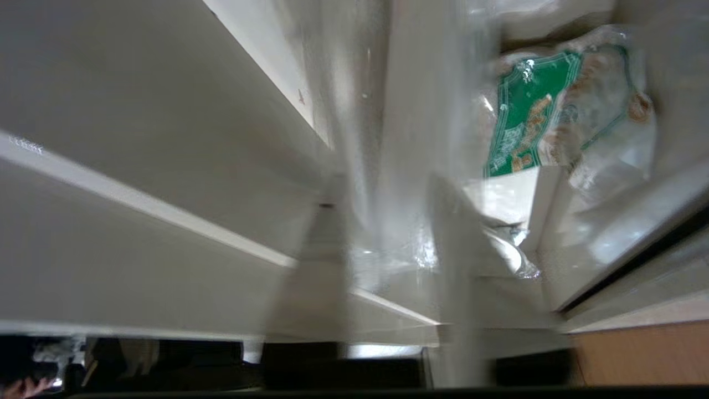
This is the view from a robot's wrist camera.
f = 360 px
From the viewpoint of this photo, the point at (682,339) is 664 mm away.
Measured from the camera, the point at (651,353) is 666 mm away.
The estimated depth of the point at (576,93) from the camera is 299 mm.
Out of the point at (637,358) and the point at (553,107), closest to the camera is the point at (553,107).
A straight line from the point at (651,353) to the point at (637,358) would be 25 mm long.
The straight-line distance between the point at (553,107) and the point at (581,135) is 41 mm.
